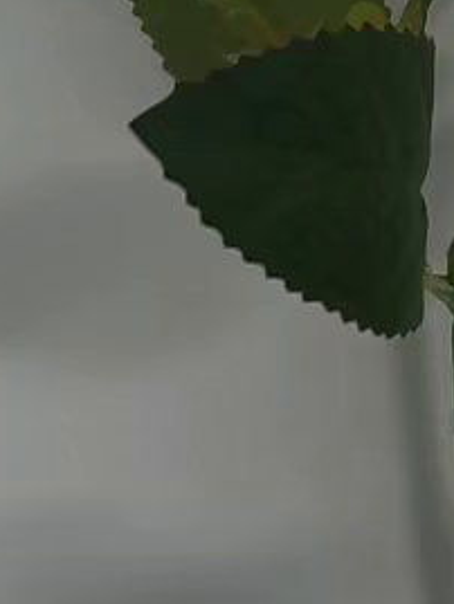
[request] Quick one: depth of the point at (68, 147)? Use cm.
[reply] 13.4 cm.
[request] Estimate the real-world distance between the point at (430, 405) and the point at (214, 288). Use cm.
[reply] 4.5 cm.
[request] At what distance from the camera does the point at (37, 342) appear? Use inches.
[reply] 5.7 in.
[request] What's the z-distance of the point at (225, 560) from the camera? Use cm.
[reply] 16.6 cm.
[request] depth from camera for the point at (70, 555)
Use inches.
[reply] 6.4 in.
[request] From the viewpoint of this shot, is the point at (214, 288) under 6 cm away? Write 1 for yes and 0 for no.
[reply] 0
